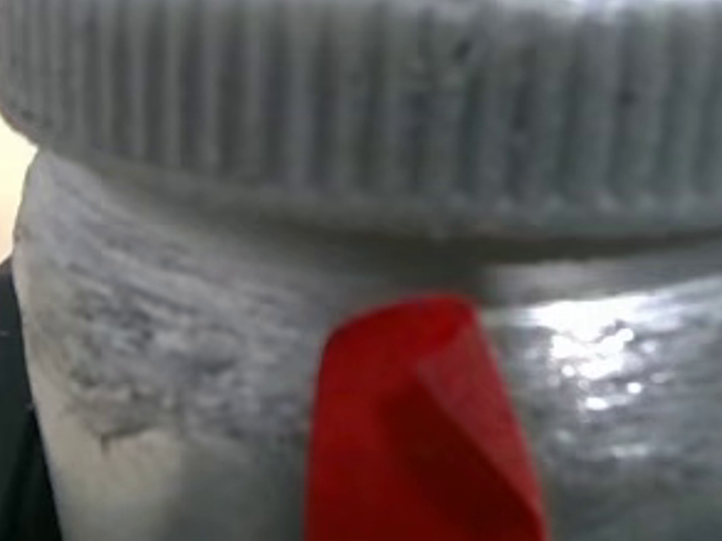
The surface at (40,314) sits 5.9 cm from the camera.
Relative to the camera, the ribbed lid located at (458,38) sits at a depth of 5.4 cm.
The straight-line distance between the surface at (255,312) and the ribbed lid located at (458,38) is 1.9 cm.
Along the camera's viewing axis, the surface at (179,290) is 5.7 cm out.
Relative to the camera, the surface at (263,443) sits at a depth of 5.7 cm.
